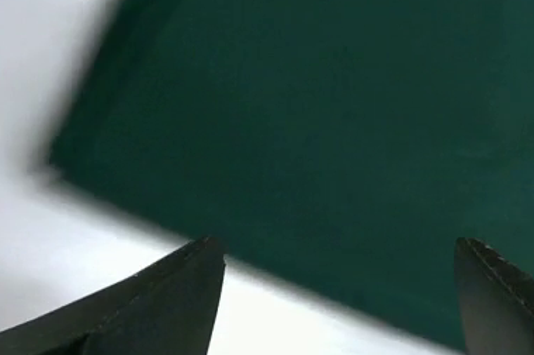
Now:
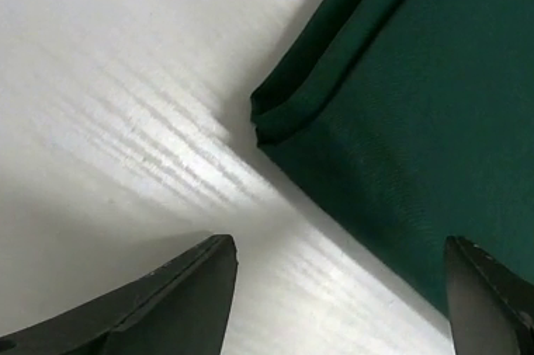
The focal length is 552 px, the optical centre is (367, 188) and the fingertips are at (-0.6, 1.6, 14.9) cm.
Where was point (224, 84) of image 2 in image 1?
[28, 132]
